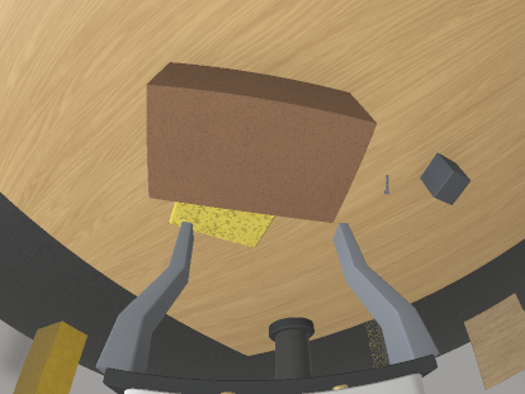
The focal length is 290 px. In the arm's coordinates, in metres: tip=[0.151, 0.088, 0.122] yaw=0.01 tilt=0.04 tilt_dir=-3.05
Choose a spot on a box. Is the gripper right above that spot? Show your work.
Box: pixel (252, 142)
Where the gripper would land: (261, 146)
Offset right in the picture ~ -0.006 m
Offset up in the picture ~ 0.004 m
Picture right, in the arm's axes = (cos(yaw), sin(yaw)) = (cos(0.01), sin(0.01)) = (1.000, 0.010)
Picture up, in the arm's axes = (-sin(yaw), cos(yaw)) = (-0.010, 1.000)
Move = offset right * picture right + offset up * picture up = -0.006 * (1.000, 0.010) + 0.004 * (-0.010, 1.000) = (-0.006, 0.004) m
New position = tip + move = (0.151, 0.088) + (-0.006, 0.004) = (0.145, 0.092) m
Distance to move = sqrt((-0.006)**2 + 0.004**2) = 0.007 m
Lined up (within 0.02 m)? 0.007 < 0.02, so yes
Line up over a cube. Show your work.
Cube: pixel (444, 179)
Where the gripper would land: (261, 146)
Offset right in the picture ~ 0.205 m
Offset up in the picture ~ -0.041 m
Picture right, in the arm's axes = (cos(yaw), sin(yaw)) = (cos(0.01), sin(0.01)) = (1.000, 0.010)
Picture up, in the arm's axes = (-sin(yaw), cos(yaw)) = (-0.010, 1.000)
Move = offset right * picture right + offset up * picture up = 0.205 * (1.000, 0.010) + (-0.041) * (-0.010, 1.000) = (0.205, -0.039) m
New position = tip + move = (0.151, 0.088) + (0.205, -0.039) = (0.356, 0.049) m
Distance to move = sqrt(0.205**2 + (-0.039)**2) = 0.209 m
Lined up before the move (within 0.02 m)? 0.209 >= 0.02, so no
